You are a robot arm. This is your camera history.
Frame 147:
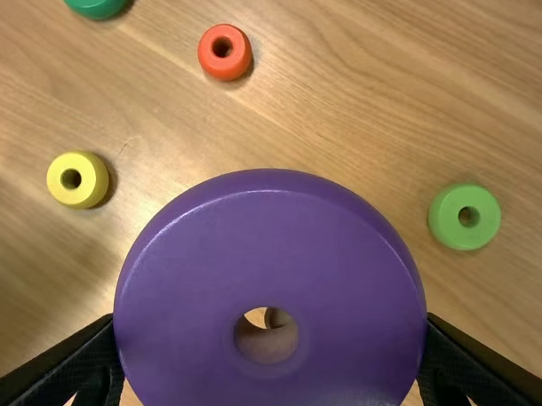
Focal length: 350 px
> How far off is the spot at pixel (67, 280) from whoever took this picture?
~11.7 in
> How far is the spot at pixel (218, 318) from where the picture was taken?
~3.1 in
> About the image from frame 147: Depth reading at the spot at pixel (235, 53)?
~10.8 in
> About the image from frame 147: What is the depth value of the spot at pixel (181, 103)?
~11.6 in
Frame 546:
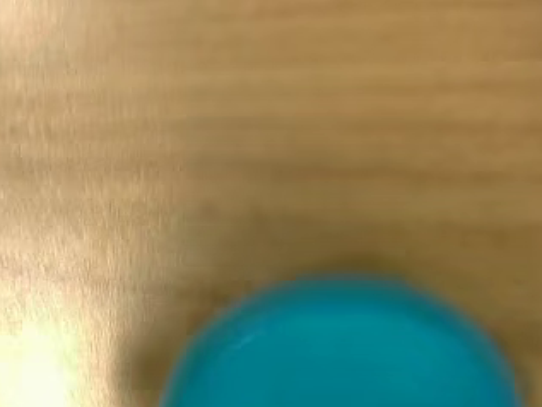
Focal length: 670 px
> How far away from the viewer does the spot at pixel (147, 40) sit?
~5.0 in
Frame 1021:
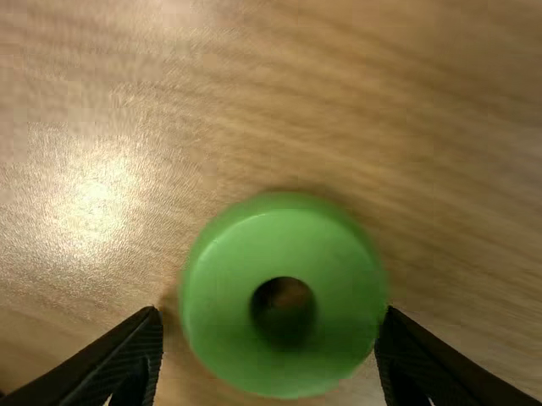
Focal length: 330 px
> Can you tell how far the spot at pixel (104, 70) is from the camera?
~3.4 in
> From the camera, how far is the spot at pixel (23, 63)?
~3.4 in
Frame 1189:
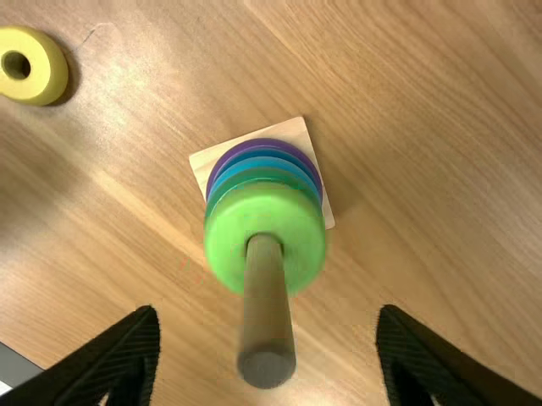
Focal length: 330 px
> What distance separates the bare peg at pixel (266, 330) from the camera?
~3.0 in
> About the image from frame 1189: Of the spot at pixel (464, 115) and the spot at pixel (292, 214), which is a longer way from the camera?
The spot at pixel (464, 115)
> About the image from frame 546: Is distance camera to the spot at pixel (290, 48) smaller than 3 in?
No
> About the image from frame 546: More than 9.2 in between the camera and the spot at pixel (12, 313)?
No
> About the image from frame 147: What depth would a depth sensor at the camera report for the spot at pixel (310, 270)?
~3.0 in
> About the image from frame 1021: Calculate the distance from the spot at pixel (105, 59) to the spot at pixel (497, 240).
~4.8 in
